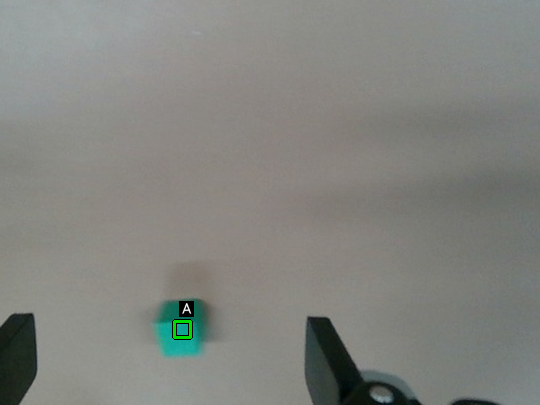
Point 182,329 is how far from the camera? approx. 556mm
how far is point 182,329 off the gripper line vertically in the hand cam down by 189mm
